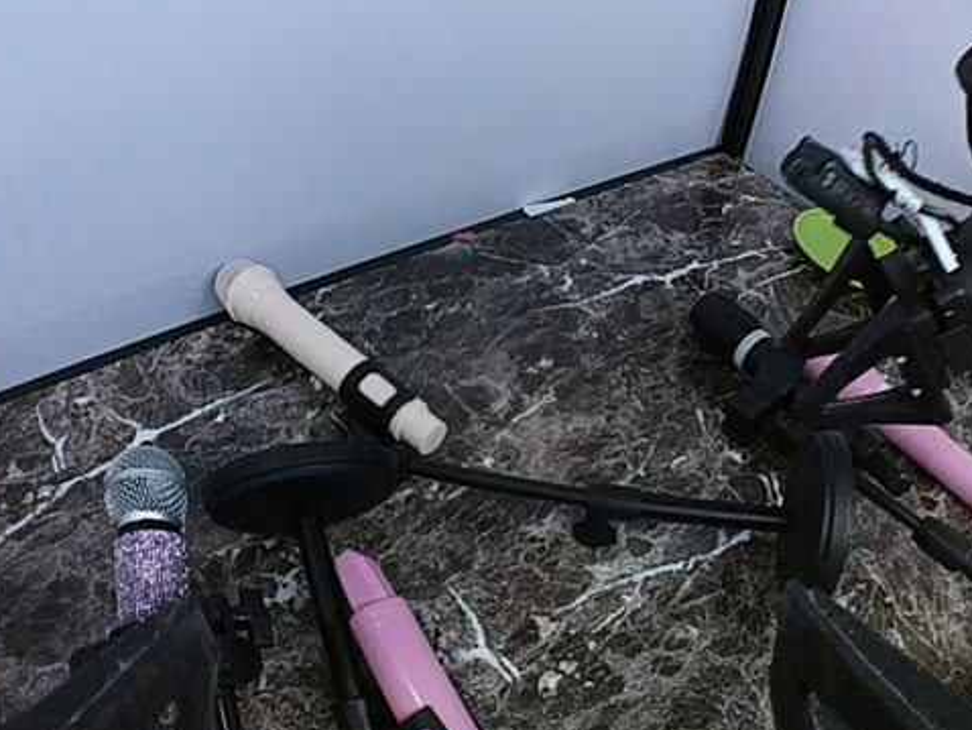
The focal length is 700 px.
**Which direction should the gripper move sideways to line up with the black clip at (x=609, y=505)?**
Right

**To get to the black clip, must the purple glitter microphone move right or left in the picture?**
Right

